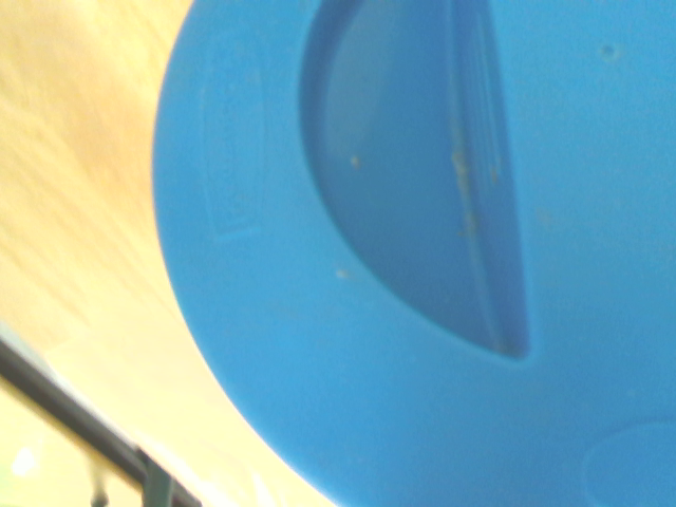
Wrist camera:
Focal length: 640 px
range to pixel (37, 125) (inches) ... 12.9
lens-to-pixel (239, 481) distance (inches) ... 19.5
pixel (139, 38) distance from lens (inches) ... 12.2
